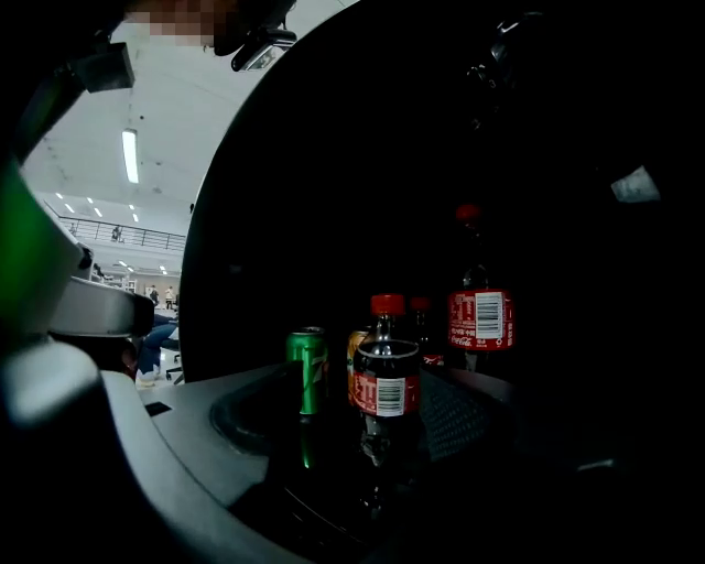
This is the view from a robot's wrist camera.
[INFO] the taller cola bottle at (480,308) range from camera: 10.8 centimeters
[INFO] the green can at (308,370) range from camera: 18.2 centimeters
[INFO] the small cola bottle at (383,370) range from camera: 11.3 centimeters
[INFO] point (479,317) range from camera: 10.7 centimeters
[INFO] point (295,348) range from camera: 18.9 centimeters
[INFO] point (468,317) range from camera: 11.4 centimeters
